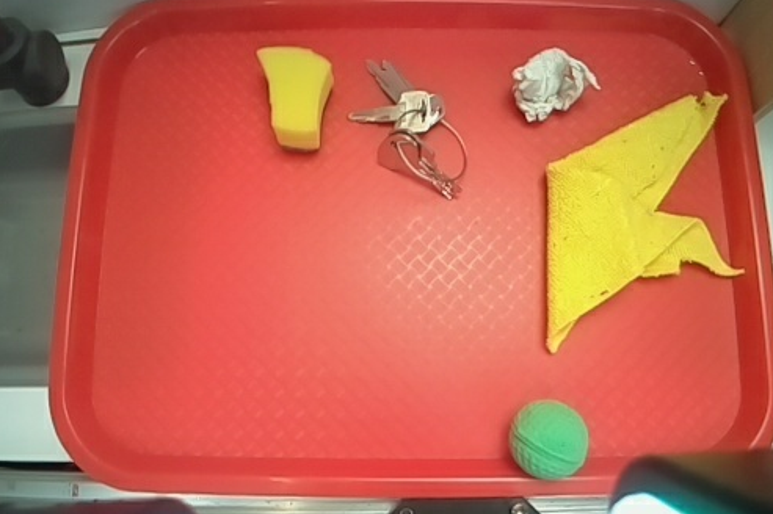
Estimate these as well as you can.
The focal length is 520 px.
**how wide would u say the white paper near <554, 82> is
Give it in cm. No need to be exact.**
About 4 cm

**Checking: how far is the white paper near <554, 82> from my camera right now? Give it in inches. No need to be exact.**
About 12 in

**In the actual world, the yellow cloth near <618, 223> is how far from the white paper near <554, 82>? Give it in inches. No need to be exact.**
About 4 in

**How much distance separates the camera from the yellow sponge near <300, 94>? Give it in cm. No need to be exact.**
About 30 cm

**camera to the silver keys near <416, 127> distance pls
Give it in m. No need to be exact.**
About 0.31 m

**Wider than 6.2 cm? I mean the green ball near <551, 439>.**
No

